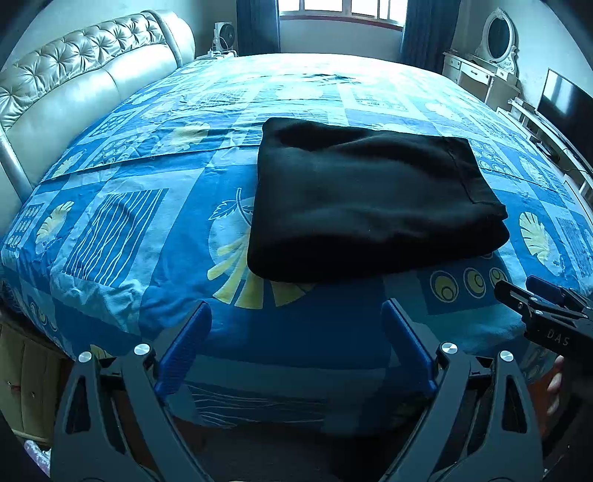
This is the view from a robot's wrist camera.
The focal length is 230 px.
Distance of the point at 126,142 from the lens in cm? Number only.
41.5
For this image, is the point at 435,179 less than 50 centimetres away from the camera?
yes
Determine whether the point at 262,375 is positioned at a distance of less than 20 centimetres from the camera.
yes
Quick one: depth of the point at 223,318 in cm? Number only.
17.5
